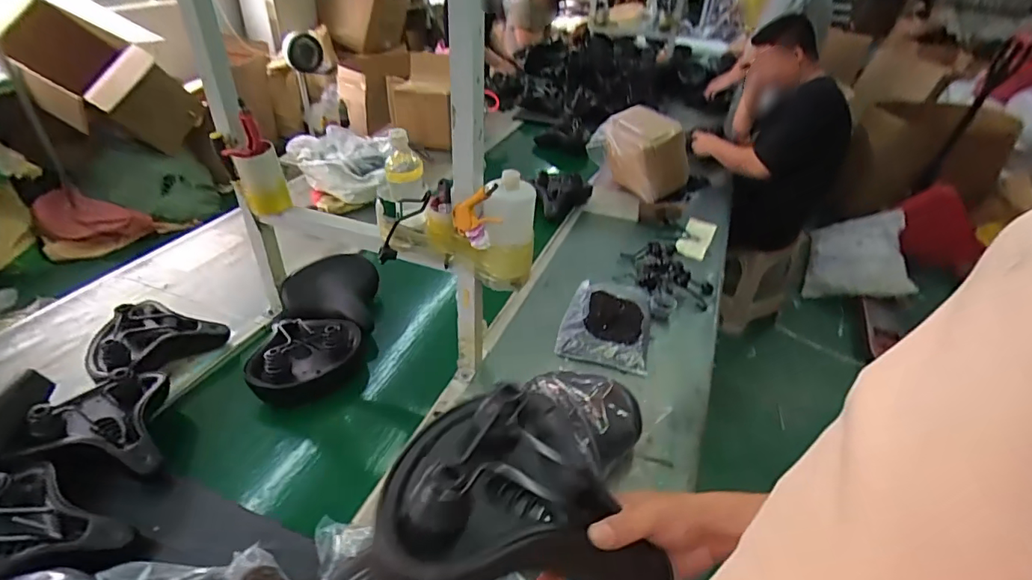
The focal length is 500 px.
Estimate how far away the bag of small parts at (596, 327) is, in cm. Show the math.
Edge pixels: (562, 319), (649, 336)
Real size ≈ 22.6 cm
Size in the image = √((649 - 562)² + (336 - 319)²) = 89 px
Depth = focal length · real size / size in the image = 500 · 22.6 / 89 = 127.0 cm
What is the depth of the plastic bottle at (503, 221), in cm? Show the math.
Edge pixels: (512, 169), (500, 288)
Real size ≈ 22.9 cm
Size in the image = √((512 - 500)² + (288 - 169)²) = 120 px
Depth = focal length · real size / size in the image = 500 · 22.9 / 120 = 95.4 cm
